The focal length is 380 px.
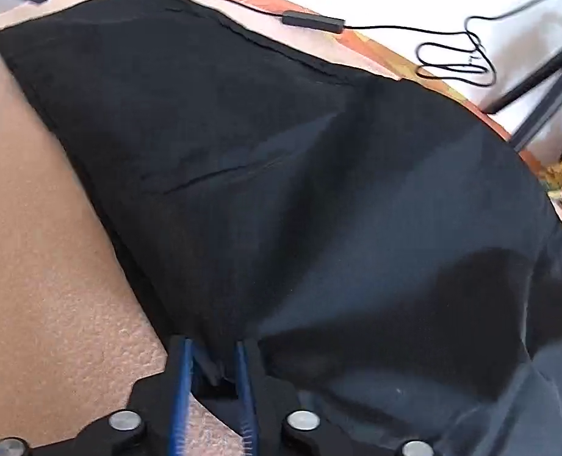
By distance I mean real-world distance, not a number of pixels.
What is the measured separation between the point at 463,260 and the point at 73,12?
1.222ft

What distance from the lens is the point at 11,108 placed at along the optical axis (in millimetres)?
198

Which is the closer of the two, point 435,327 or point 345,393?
point 345,393

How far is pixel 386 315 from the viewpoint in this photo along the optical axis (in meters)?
0.15

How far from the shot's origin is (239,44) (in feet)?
0.91

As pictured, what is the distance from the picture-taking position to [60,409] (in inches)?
4.50

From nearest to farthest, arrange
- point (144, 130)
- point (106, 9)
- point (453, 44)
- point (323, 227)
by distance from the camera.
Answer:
point (323, 227)
point (144, 130)
point (106, 9)
point (453, 44)

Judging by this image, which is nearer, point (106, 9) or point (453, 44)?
point (106, 9)

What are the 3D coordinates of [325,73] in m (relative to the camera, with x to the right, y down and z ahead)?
(0.036, -0.112, 0.261)

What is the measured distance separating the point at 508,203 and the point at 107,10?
1.198 feet

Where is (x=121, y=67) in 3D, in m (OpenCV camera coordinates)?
(-0.101, -0.110, 0.223)

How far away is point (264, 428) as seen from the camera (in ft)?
0.24

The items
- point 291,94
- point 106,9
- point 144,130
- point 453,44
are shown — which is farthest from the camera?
point 453,44

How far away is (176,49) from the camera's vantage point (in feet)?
0.83

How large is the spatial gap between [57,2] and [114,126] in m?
0.28

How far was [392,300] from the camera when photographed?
0.523ft

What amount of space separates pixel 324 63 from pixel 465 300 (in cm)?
19.8

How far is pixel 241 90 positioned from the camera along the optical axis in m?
0.23

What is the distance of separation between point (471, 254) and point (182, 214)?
0.15 meters

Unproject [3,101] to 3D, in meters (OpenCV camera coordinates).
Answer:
(-0.184, -0.094, 0.200)

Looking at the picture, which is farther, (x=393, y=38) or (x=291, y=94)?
(x=393, y=38)

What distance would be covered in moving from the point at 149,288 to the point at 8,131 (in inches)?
5.83

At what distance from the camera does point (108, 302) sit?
14.7cm
